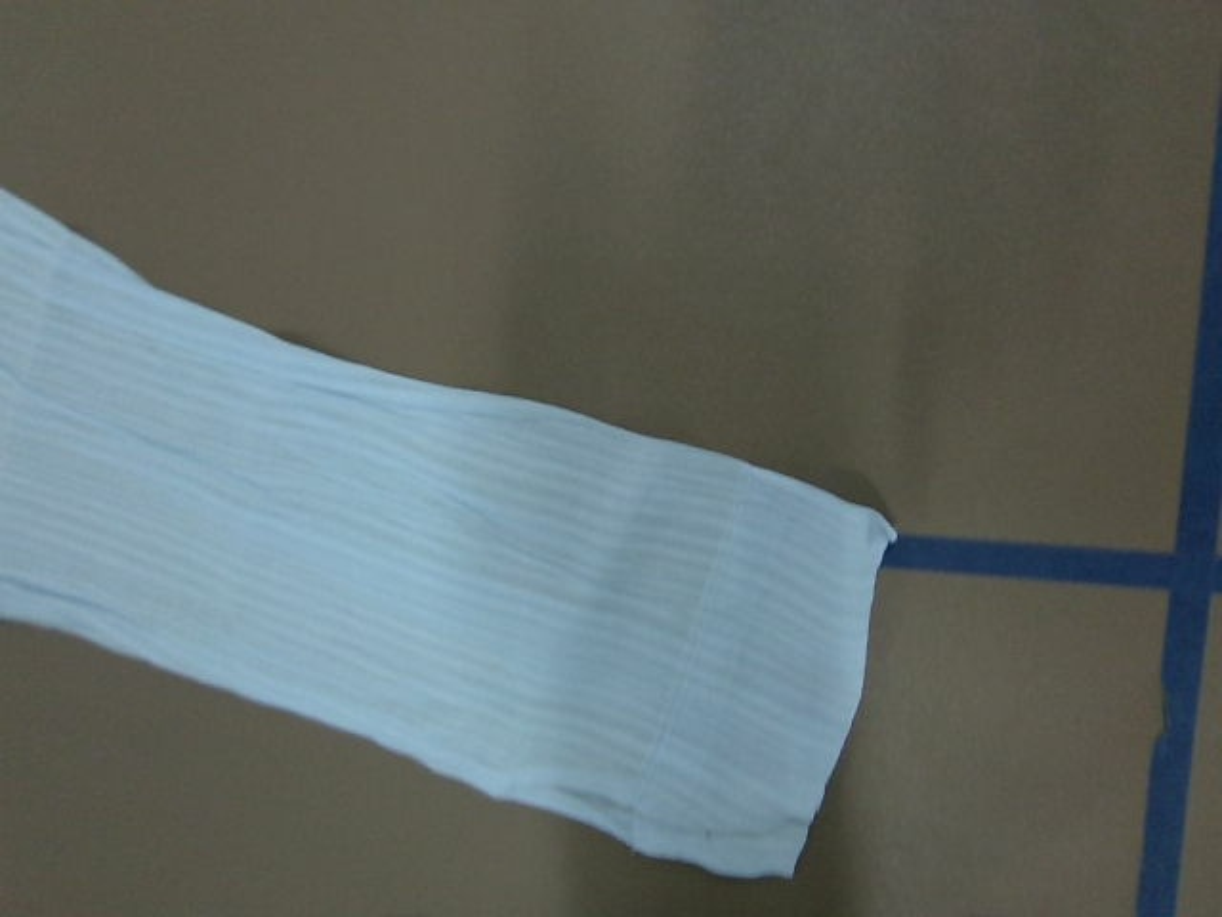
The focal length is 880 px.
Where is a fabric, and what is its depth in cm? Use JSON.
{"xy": [604, 621], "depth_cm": 27.1}
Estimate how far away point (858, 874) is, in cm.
26.4
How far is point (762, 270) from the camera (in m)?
0.253
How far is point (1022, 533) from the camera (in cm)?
24.5
